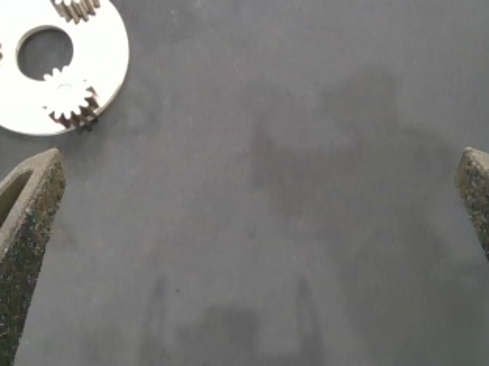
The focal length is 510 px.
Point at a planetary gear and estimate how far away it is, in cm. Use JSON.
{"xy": [72, 104], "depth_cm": 40.0}
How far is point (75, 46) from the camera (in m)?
0.41
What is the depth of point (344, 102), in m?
0.41
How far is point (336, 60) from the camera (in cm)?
41.3
